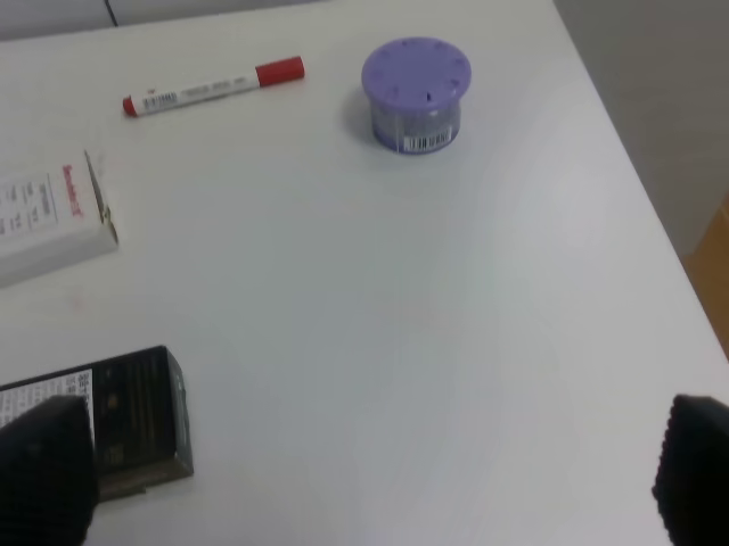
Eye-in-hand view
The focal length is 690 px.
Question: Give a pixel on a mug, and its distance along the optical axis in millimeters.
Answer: mug not visible

